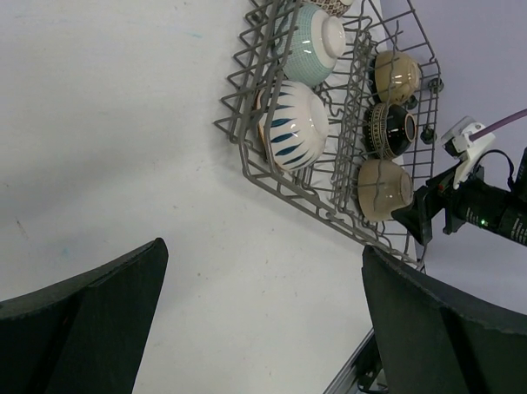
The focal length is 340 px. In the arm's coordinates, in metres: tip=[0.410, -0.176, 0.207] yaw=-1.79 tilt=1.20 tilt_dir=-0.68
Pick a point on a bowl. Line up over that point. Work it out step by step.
Bowl: pixel (317, 45)
Going straight down, the gripper lands at: (92, 247)
Error right in the picture ~ 0.221 m
Error up in the picture ~ 0.254 m
Picture right, in the arm's axes = (cos(yaw), sin(yaw)) = (cos(-1.79), sin(-1.79)) = (-0.217, -0.976)
Picture up, in the arm's axes = (-sin(yaw), cos(yaw)) = (0.976, -0.217)
Move = error right * picture right + error up * picture up = 0.221 * (-0.217, -0.976) + 0.254 * (0.976, -0.217) = (0.200, -0.271) m
Goal = tip + move = (0.410, -0.176) + (0.200, -0.271) = (0.610, -0.447) m
Distance to move = sqrt(0.200**2 + (-0.271)**2) = 0.337 m
Lined up before the move (within 0.02 m)? 0.337 >= 0.02, so no
